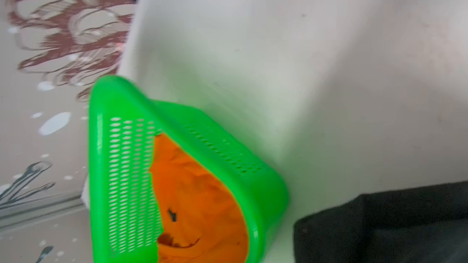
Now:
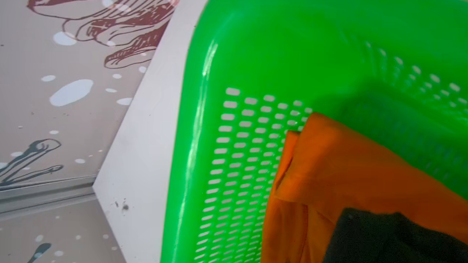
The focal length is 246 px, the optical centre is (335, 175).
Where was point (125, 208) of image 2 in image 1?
hidden
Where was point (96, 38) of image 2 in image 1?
[68, 82]
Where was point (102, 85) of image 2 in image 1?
[78, 114]
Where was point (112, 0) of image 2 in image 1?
[76, 55]
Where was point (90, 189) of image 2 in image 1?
[79, 200]
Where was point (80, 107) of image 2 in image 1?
[63, 134]
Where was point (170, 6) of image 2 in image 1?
[119, 52]
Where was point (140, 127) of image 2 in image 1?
hidden
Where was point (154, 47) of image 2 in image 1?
hidden
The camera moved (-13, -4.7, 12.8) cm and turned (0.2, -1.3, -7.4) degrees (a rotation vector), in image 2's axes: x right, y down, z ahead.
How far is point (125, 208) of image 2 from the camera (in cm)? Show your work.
Match in image 1: hidden, so can't triangulate
Estimated depth ~ 43.2 cm
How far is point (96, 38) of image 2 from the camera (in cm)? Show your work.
Match in image 1: (68, 82)
Lens distortion: small, but non-square pixels can throw off triangulation
Estimated depth ~ 29.5 cm
